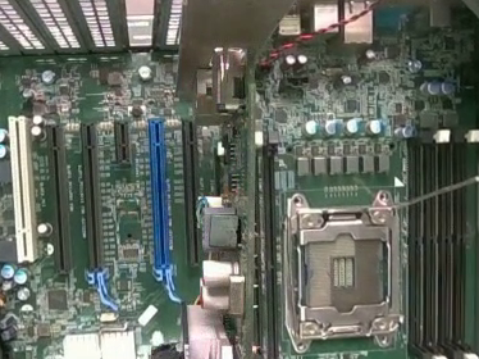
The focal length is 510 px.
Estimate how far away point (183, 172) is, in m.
0.31
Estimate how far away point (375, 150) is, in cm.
31.6
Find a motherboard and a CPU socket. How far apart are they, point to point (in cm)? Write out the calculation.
Motherboard: pixel (104, 186), depth ≈ 30.9 cm
CPU socket: pixel (342, 267), depth ≈ 31.9 cm
Gap across the image ≈ 15.8 cm
Depth gap = 31.9 - 30.9 = 1.0 cm
Total distance = √(gap across the image² + depth gap²) = √(15.8² + 1.0²) = 15.8 cm
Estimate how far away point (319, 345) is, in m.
0.33
